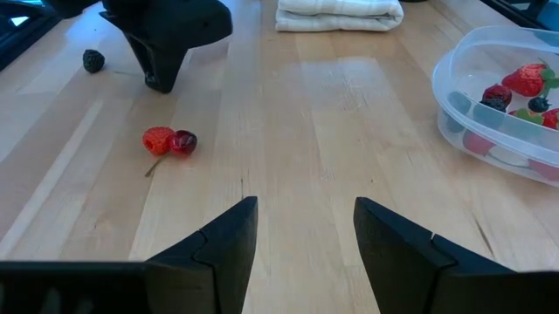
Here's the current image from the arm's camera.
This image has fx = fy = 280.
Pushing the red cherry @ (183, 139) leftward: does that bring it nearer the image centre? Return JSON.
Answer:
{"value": "no"}
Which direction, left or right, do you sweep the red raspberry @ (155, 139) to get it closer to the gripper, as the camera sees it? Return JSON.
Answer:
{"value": "right"}
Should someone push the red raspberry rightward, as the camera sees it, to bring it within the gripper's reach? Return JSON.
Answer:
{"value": "yes"}
